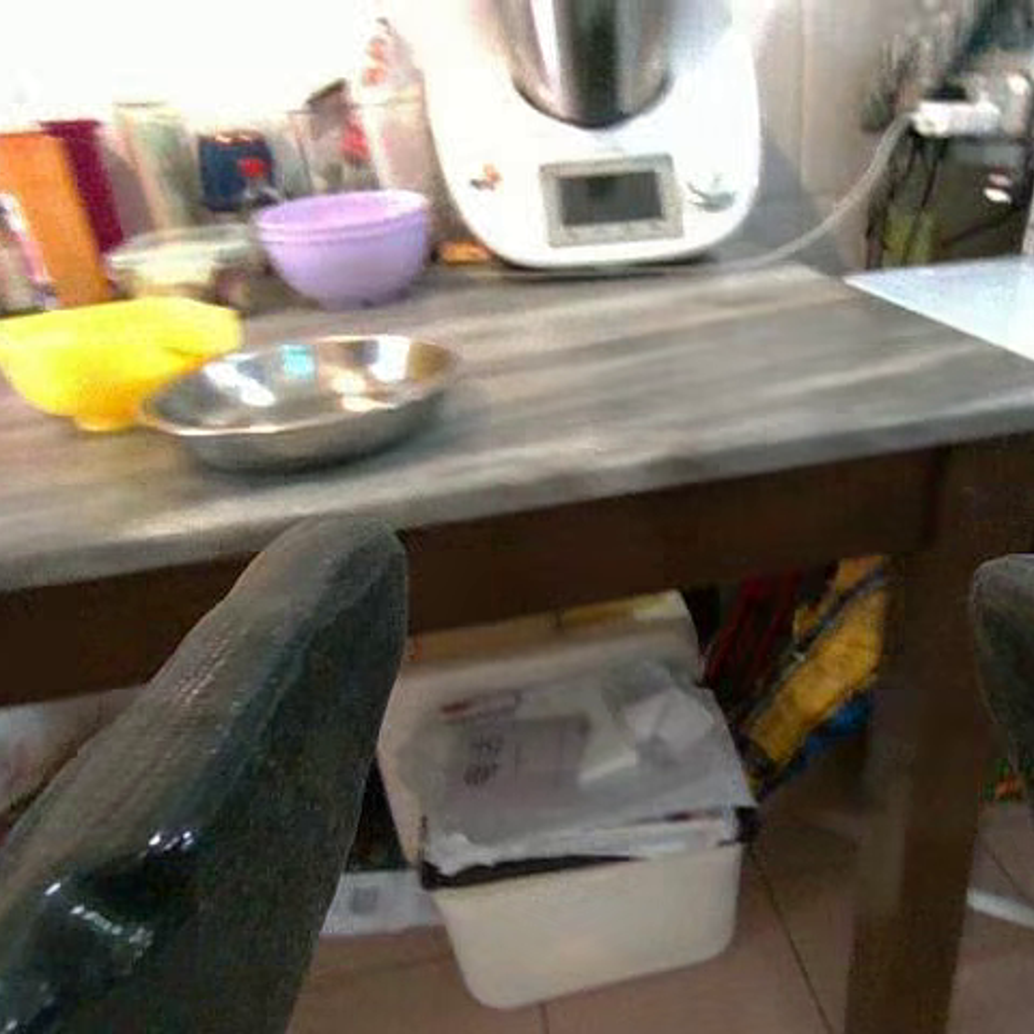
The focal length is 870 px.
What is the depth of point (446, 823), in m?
0.806
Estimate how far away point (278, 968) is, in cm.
7.0
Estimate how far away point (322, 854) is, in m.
0.077
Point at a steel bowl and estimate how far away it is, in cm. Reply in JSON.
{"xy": [296, 399], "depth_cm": 48.7}
